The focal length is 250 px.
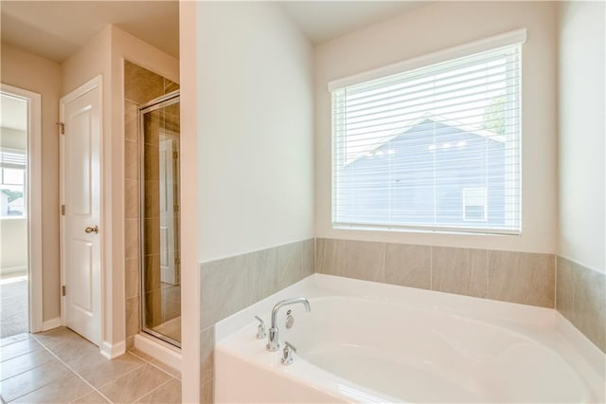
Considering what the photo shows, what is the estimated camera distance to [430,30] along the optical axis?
173 centimetres

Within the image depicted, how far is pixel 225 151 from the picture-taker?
4.29 ft

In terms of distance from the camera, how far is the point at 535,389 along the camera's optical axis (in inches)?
46.6

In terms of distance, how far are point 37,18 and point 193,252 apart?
2301 mm

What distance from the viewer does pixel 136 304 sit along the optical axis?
7.00 ft

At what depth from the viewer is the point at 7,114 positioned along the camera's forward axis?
3.62 metres

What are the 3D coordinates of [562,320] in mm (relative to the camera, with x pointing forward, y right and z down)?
(1331, 1363, 618)

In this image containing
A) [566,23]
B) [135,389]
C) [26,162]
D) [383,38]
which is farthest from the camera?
[26,162]

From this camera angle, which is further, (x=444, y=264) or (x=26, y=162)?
(x=26, y=162)

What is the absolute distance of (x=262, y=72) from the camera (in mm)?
1586

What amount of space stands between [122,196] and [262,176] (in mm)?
1318

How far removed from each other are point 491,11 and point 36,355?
3.97m

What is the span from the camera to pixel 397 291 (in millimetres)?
1832

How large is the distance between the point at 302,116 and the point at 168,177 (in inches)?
49.5

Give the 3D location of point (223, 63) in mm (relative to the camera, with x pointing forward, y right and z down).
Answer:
(1306, -407, -713)

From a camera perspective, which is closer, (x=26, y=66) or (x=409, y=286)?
(x=409, y=286)

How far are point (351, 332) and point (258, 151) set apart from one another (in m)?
1.40

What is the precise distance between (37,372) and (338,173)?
2.57 m

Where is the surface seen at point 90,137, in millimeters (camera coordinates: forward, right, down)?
(2156, -1805, -551)

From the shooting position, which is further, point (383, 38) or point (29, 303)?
point (29, 303)

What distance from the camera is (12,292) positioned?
3396mm

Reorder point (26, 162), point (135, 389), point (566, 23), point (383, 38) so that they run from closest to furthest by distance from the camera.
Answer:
point (566, 23) → point (135, 389) → point (383, 38) → point (26, 162)

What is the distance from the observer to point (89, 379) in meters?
1.67
